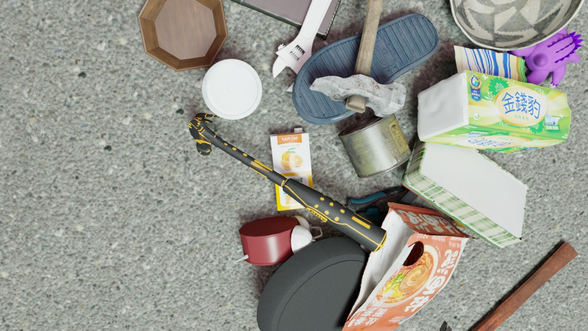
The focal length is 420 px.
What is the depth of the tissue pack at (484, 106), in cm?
62.0
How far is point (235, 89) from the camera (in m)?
0.565
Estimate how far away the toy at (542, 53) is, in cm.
65.8
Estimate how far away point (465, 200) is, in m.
0.636
